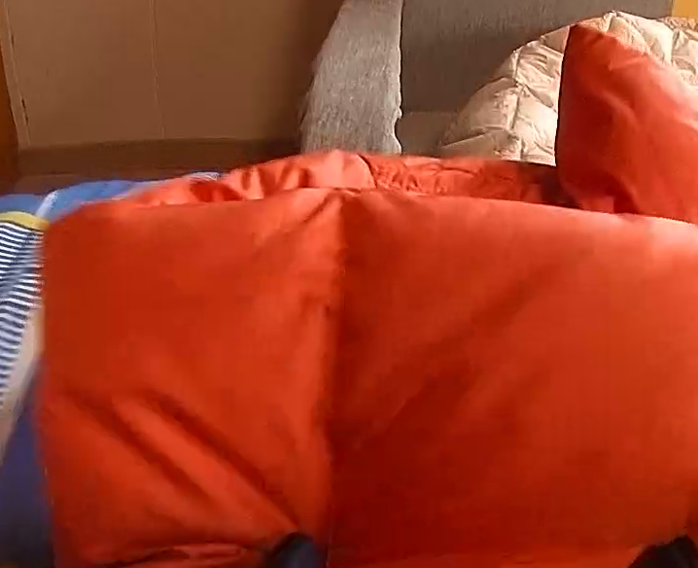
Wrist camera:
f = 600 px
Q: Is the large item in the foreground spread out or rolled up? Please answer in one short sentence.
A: It is spread out.
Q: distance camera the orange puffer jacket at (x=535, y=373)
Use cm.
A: 9.5 centimetres
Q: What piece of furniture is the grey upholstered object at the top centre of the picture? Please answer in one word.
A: Sofa
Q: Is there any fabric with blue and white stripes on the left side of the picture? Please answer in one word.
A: Yes
